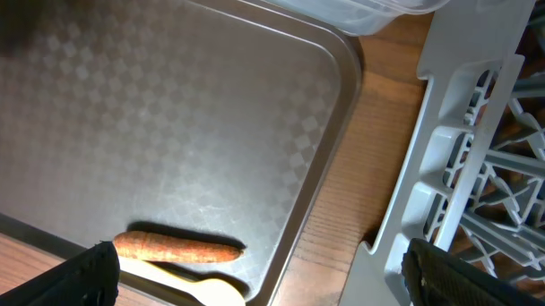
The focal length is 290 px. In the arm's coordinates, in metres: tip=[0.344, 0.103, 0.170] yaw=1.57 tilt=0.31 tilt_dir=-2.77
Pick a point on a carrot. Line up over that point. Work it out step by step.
Carrot: pixel (147, 246)
Where the gripper would land: (278, 170)
Error right in the picture ≈ -0.124 m
Error up in the picture ≈ -0.073 m
Picture right, in the arm's axes = (cos(yaw), sin(yaw)) = (cos(1.57), sin(1.57)) = (0.001, 1.000)
Picture up, in the arm's axes = (-sin(yaw), cos(yaw)) = (-1.000, 0.001)
Move = error right × picture right + error up × picture up = -0.124 × (0.001, 1.000) + (-0.073) × (-1.000, 0.001) = (0.073, -0.124) m
Goal = tip + move = (0.344, 0.103) + (0.073, -0.124) = (0.417, -0.021) m
Length of the move = √(0.073² + (-0.124)²) = 0.144 m
Already lined up (within 0.02 m)? 0.144 ≥ 0.02, so no
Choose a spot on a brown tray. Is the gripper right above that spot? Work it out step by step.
Brown tray: pixel (161, 107)
Where the gripper would land: (278, 170)
Error right in the picture ≈ -0.112 m
Error up in the picture ≈ 0.058 m
Picture right, in the arm's axes = (cos(yaw), sin(yaw)) = (cos(1.57), sin(1.57)) = (0.001, 1.000)
Picture up, in the arm's axes = (-sin(yaw), cos(yaw)) = (-1.000, 0.001)
Move = error right × picture right + error up × picture up = -0.112 × (0.001, 1.000) + 0.058 × (-1.000, 0.001) = (-0.058, -0.112) m
Goal = tip + move = (0.344, 0.103) + (-0.058, -0.112) = (0.286, -0.009) m
Length of the move = √((-0.058)² + (-0.112)²) = 0.126 m
Lined up (within 0.02 m)? 0.126 ≥ 0.02, so no
